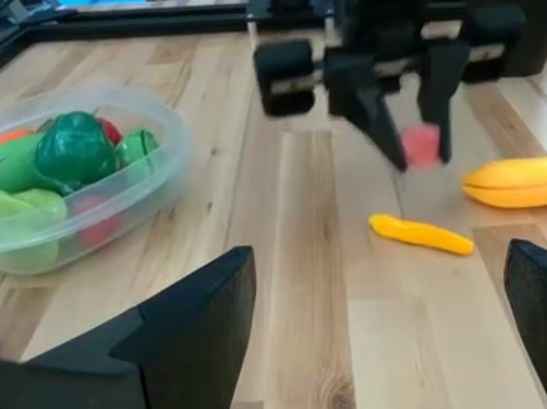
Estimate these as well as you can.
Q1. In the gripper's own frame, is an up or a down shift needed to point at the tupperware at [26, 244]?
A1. Down

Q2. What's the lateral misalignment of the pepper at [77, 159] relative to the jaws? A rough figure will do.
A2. Left by 17 cm

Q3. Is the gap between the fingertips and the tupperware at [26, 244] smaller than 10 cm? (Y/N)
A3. N

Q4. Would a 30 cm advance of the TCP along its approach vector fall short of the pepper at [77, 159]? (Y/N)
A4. N

